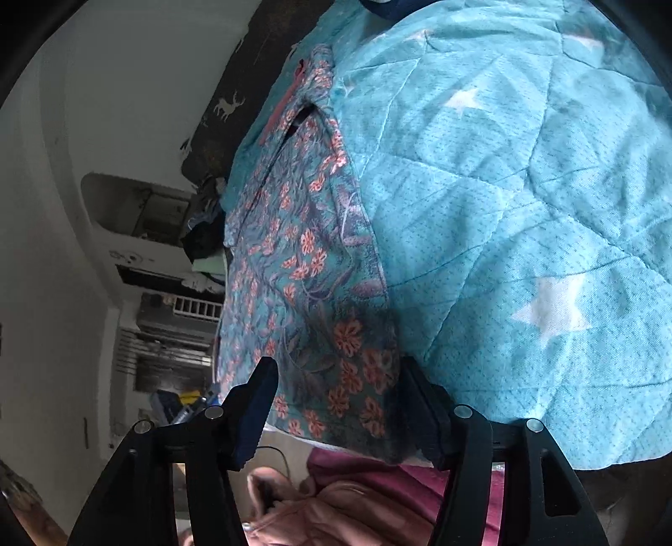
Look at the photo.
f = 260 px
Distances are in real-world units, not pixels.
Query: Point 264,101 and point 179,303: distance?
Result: 379.3 cm
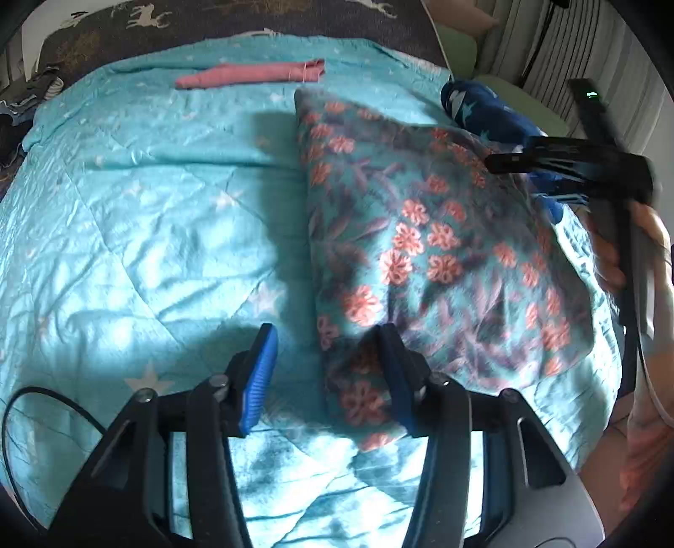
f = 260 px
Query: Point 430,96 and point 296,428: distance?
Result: 72.0 cm
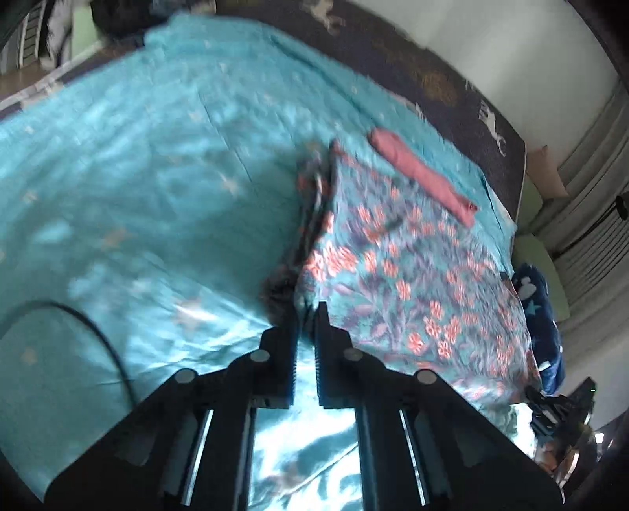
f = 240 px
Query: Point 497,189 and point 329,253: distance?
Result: 108.3 cm
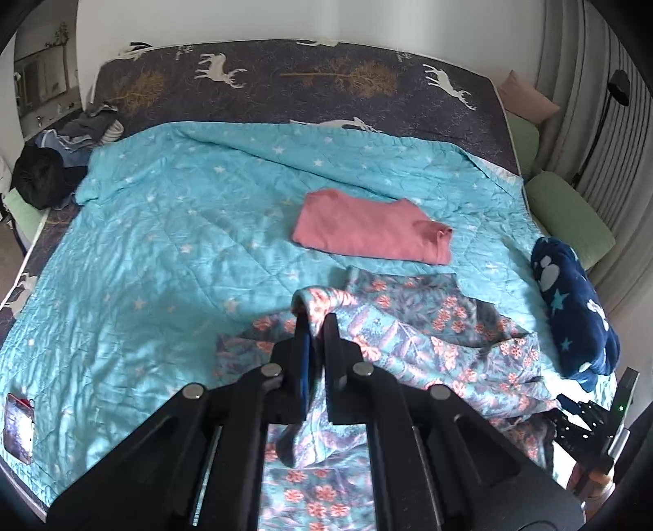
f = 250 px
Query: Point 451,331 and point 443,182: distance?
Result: 55.1 cm
